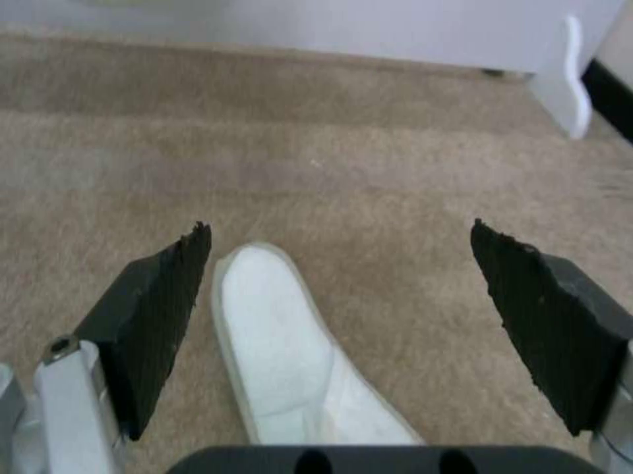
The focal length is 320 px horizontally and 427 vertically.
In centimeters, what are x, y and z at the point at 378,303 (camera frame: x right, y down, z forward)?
(6.0, 4.9, 31.9)

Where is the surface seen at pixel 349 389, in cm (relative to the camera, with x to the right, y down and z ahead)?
(2.5, 8.9, 25.1)

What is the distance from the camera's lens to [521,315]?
0.099m

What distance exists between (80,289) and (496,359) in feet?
1.259

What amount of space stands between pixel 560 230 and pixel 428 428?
0.290 m

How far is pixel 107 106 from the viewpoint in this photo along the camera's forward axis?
41.1 cm

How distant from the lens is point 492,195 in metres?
0.424

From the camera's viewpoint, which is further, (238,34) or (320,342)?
(238,34)

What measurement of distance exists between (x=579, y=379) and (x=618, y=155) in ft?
2.026

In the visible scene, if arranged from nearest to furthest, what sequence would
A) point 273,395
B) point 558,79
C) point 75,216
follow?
point 273,395
point 75,216
point 558,79

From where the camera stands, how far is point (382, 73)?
0.553 metres

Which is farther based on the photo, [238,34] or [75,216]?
[238,34]

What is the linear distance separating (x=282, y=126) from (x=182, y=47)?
0.712ft

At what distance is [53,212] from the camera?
318 mm

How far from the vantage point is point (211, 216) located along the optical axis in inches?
13.55

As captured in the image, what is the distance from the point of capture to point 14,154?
348mm

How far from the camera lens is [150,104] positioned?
426 mm
